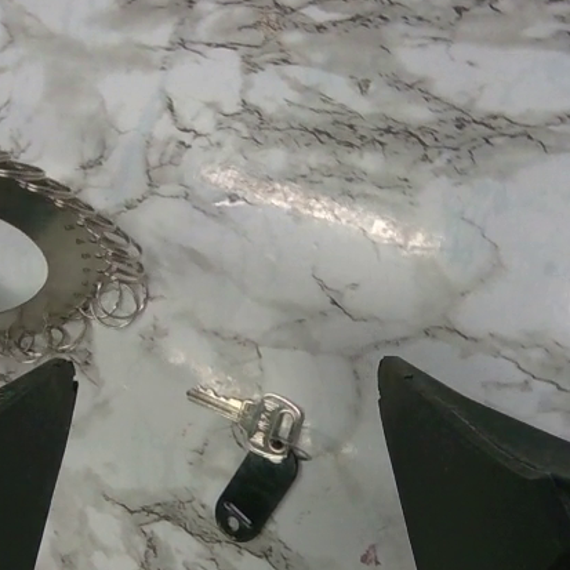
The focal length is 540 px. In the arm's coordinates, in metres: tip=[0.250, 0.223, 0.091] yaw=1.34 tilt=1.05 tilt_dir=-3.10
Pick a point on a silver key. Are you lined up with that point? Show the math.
Silver key: at (271, 420)
Spot straight below the gripper: (312, 368)
Offset right in the image ~ -0.019 m
Offset up in the image ~ -0.021 m
Image right, in the arm's axes = (cos(yaw), sin(yaw)) = (cos(1.34), sin(1.34)) = (0.229, 0.973)
Image up, in the arm's axes = (-sin(yaw), cos(yaw)) = (-0.973, 0.229)
Move = offset right * image right + offset up * image up = -0.019 * (0.229, 0.973) + (-0.021) * (-0.973, 0.229) = (0.016, -0.023) m
Goal = tip + move = (0.250, 0.223) + (0.016, -0.023) = (0.266, 0.200) m
Length of the move = sqrt(0.016**2 + (-0.023)**2) = 0.028 m
Lined up (within 0.02 m)? 0.028 >= 0.02, so no
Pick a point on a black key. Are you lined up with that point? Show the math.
Black key: at (261, 482)
Spot straight below the gripper: (312, 368)
Offset right in the image ~ -0.023 m
Offset up in the image ~ -0.046 m
Image right, in the arm's axes = (cos(yaw), sin(yaw)) = (cos(1.34), sin(1.34)) = (0.229, 0.973)
Image up, in the arm's axes = (-sin(yaw), cos(yaw)) = (-0.973, 0.229)
Move = offset right * image right + offset up * image up = -0.023 * (0.229, 0.973) + (-0.046) * (-0.973, 0.229) = (0.039, -0.033) m
Goal = tip + move = (0.250, 0.223) + (0.039, -0.033) = (0.289, 0.190) m
Length of the move = sqrt(0.039**2 + (-0.033)**2) = 0.051 m
Lined up (within 0.02 m)? 0.051 >= 0.02, so no
